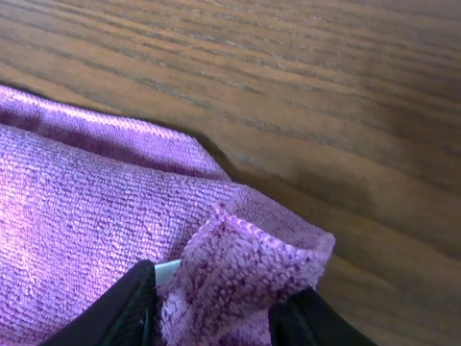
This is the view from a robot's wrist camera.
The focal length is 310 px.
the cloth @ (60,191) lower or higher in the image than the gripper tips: higher
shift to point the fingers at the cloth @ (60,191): 2.4 inches to the left; 0.4 inches up
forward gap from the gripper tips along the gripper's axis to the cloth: 1.5 inches
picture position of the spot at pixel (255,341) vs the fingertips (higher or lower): lower
